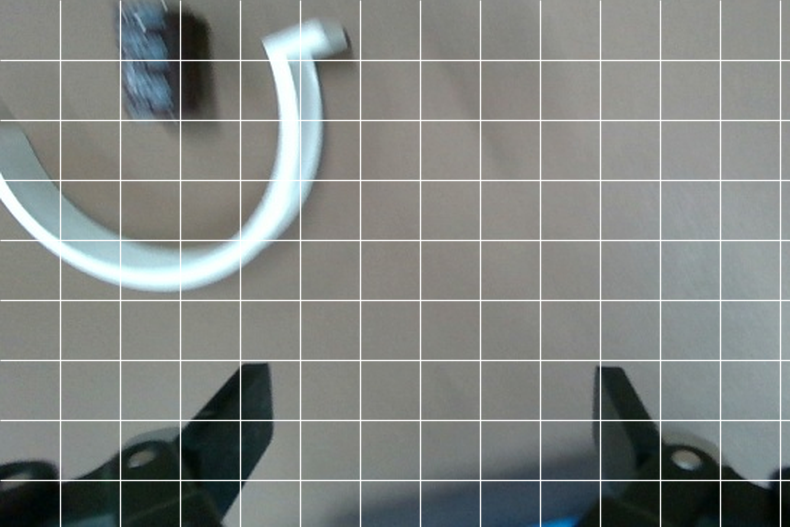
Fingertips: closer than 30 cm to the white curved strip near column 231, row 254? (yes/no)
Yes.

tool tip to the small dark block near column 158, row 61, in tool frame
Left: 12 cm, up: 11 cm, forward: 7 cm.

